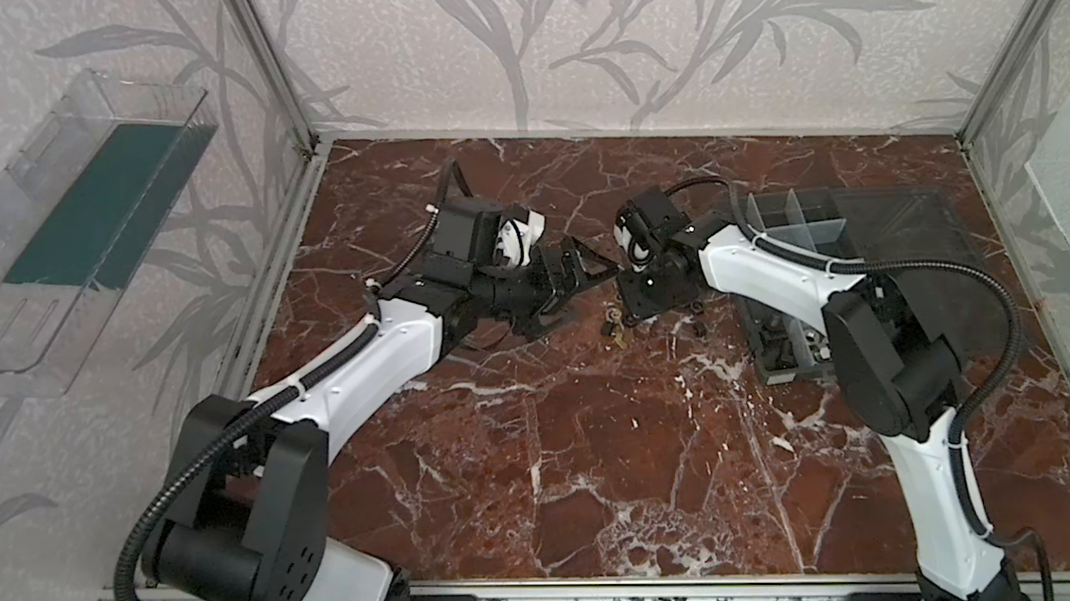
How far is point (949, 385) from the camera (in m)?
0.589
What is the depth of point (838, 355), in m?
0.583
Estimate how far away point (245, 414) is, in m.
0.449
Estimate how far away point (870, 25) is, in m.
1.120
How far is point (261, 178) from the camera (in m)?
1.152
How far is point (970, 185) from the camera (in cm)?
117.7
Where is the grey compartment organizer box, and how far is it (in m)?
(805, 219), 1.055 m
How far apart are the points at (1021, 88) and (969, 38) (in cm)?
12.2
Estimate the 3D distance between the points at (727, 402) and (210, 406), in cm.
64.3
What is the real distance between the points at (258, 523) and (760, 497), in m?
0.601
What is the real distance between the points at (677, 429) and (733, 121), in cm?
59.1
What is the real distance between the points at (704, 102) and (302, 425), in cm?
92.7
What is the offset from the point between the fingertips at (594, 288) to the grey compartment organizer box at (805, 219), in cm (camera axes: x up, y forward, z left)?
7.8, 20.3, -31.5
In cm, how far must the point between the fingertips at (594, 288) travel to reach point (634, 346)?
17.5
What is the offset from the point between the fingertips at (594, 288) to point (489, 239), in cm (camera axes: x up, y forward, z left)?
6.7, -13.3, 10.6
